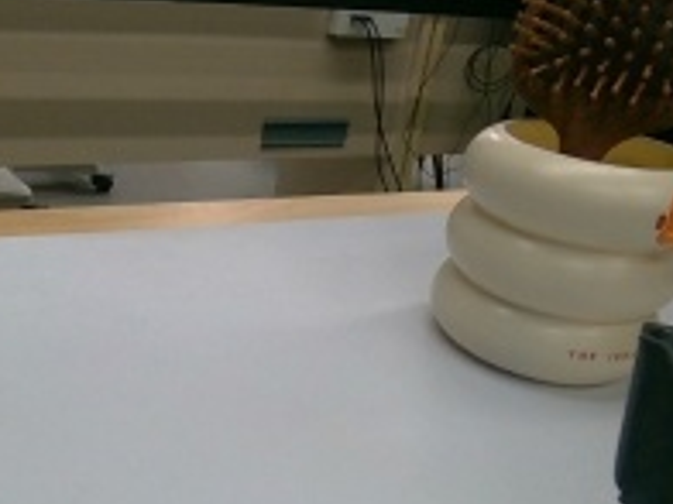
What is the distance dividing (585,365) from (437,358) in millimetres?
61

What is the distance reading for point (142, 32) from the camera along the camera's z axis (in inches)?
56.15

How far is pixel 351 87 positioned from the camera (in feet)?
5.615

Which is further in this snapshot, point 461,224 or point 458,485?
point 461,224

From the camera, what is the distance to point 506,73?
1.876m

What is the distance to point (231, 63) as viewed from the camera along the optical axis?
1550 mm

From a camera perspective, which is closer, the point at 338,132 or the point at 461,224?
the point at 461,224

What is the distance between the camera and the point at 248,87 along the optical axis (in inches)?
62.64

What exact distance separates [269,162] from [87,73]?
1.517 ft

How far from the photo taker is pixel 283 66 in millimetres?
1609

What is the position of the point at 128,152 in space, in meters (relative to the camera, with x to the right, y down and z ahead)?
(-0.432, -0.208, 1.517)

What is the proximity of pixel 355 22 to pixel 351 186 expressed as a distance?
38.1cm

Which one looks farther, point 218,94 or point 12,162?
point 218,94

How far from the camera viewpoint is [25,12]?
4.251 feet

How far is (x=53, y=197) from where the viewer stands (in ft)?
6.670

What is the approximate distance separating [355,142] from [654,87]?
57.25 inches

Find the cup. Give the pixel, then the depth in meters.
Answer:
[571,252], 0.328 meters

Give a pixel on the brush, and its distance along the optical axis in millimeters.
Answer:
[633,5], 338 millimeters

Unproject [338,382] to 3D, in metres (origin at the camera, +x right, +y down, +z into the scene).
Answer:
(0.000, 0.056, 0.322)
